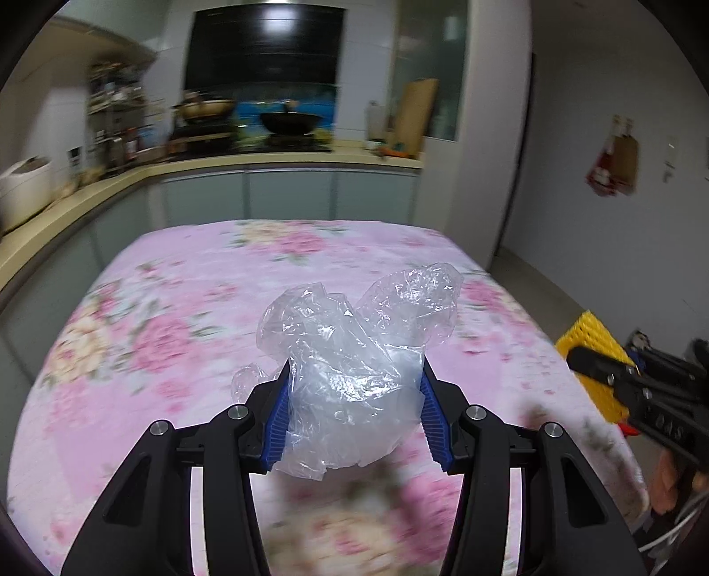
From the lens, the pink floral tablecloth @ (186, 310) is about 0.276 m away.
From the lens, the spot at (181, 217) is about 0.938 m away.
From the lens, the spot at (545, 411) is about 0.200 m away.
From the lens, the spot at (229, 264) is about 0.366 m away.
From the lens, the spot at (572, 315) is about 1.603 m away.
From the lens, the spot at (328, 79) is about 1.131 m away.
